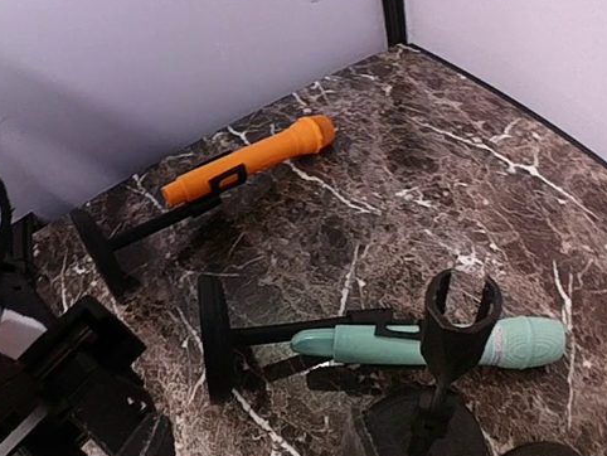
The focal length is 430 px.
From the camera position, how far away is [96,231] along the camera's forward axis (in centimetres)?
42.2

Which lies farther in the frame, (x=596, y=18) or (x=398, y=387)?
(x=596, y=18)

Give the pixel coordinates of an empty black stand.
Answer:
[459, 316]

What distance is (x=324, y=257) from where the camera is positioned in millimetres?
457

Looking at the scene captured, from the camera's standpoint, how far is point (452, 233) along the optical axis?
44.4 centimetres

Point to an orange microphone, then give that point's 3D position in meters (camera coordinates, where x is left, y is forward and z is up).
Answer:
[255, 158], at (0.056, 0.499, 0.082)

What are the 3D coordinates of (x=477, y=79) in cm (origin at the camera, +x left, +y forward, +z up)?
(-28.1, 62.1, 23.0)

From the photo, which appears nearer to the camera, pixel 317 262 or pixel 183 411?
pixel 183 411

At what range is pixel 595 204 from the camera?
0.426 metres

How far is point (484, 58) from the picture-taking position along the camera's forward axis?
1.958 ft

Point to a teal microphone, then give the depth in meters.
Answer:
(380, 347), 0.331 meters

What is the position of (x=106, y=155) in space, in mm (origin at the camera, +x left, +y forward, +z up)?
(306, 617, 113)

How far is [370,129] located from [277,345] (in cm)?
32.2

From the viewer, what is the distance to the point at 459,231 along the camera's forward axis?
1.456ft

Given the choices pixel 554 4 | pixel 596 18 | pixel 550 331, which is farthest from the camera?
pixel 554 4

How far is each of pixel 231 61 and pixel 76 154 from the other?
282mm

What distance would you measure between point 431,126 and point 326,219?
0.205 metres

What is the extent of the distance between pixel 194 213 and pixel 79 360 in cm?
36.7

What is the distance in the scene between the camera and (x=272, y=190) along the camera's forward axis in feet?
1.750

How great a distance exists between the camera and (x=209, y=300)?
0.318 meters
